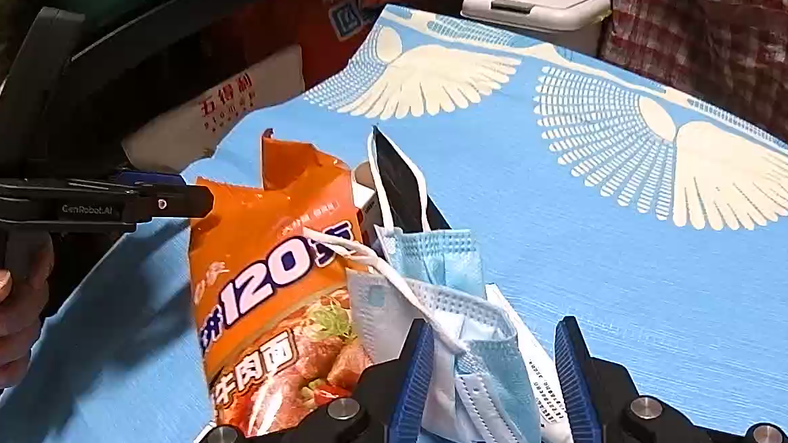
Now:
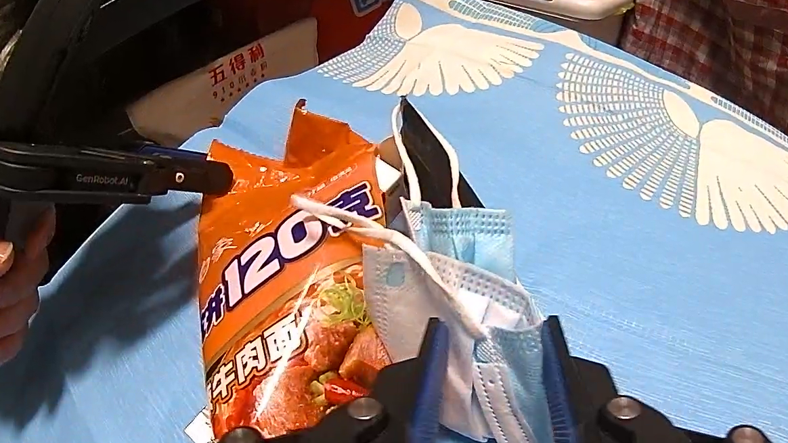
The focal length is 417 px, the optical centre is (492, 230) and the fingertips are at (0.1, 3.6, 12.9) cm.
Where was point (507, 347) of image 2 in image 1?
[487, 357]
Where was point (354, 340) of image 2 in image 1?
[341, 352]
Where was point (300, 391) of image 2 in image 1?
[292, 397]
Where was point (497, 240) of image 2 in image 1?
[465, 258]
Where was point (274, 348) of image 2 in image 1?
[269, 361]
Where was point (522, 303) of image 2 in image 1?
[496, 317]
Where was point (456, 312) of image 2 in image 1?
[434, 330]
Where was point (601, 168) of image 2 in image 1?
[579, 177]
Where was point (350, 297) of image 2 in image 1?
[335, 316]
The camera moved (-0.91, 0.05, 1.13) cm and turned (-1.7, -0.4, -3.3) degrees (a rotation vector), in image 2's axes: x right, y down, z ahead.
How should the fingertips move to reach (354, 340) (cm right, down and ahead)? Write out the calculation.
Match in image 1: (341, 352)
Lens distortion: too large to triangulate
Estimated depth: about 13.1 cm
Right of the camera: about -4.6 cm
Down from the camera: about 3.7 cm
From the fingertips = (right, down, depth) - fingertips = (-4.6, 3.7, 13.1) - (0.1, 3.6, 12.9) = (-4.7, 0.1, 0.2) cm
Would the fingertips close on that exact spot? maybe
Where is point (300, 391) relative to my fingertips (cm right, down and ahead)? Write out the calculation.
Match in image 1: (292, 397)
Lens distortion: too large to triangulate
Estimated depth: about 11.6 cm
Right of the camera: about -6.2 cm
Down from the camera: about 5.2 cm
From the fingertips = (right, down, depth) - fingertips = (-6.2, 5.2, 11.6) - (0.1, 3.6, 12.9) = (-6.3, 1.6, -1.3) cm
Would the fingertips close on that exact spot? no
